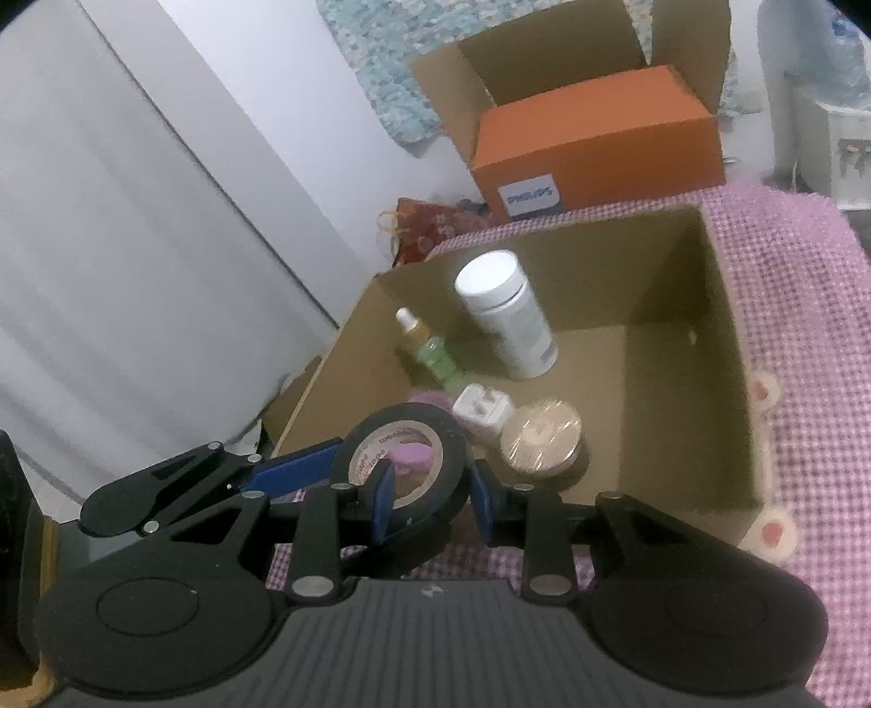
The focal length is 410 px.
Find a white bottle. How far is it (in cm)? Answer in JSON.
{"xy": [491, 286], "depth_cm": 28.0}
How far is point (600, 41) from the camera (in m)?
0.608
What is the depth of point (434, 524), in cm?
11.5
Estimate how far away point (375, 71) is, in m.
1.096
